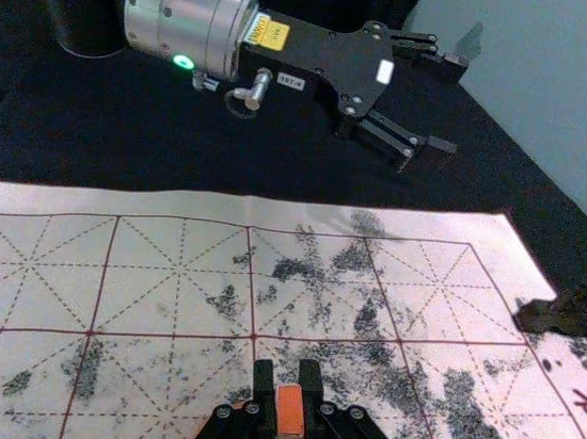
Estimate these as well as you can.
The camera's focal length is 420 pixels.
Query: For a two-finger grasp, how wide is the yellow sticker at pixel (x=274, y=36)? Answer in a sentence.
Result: The real width of the yellow sticker at pixel (x=274, y=36) is roughly 2.3 centimeters.
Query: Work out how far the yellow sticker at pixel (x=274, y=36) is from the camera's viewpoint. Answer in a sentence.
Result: Relative to the camera, the yellow sticker at pixel (x=274, y=36) sits at a depth of 26.7 centimeters.
